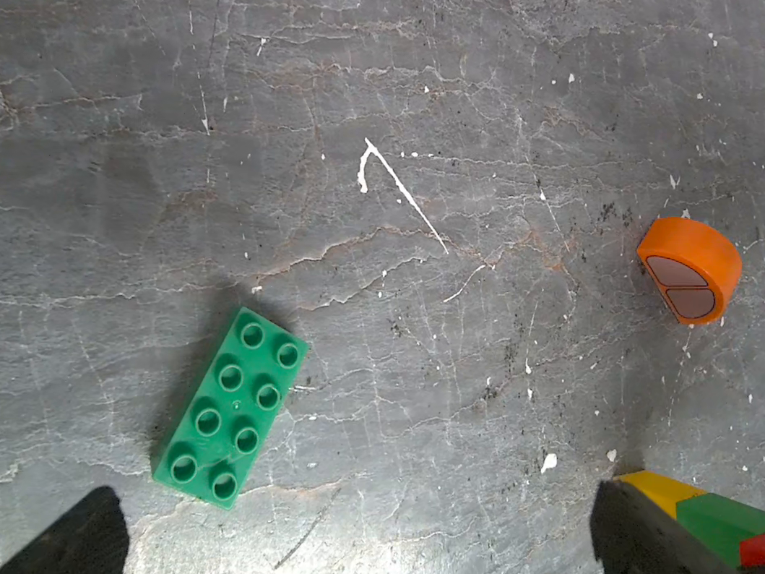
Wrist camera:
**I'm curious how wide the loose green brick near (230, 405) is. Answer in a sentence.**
To grasp the loose green brick near (230, 405), the gripper must open about 3.1 cm.

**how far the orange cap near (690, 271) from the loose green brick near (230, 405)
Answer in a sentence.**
The estimated distance from the loose green brick near (230, 405) to the orange cap near (690, 271) is 28.2 cm.

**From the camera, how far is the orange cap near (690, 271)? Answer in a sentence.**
The image puts the orange cap near (690, 271) at a depth of 30.0 cm.

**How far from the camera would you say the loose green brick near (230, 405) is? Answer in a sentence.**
Measured from the camera, the loose green brick near (230, 405) is 18.1 cm away.

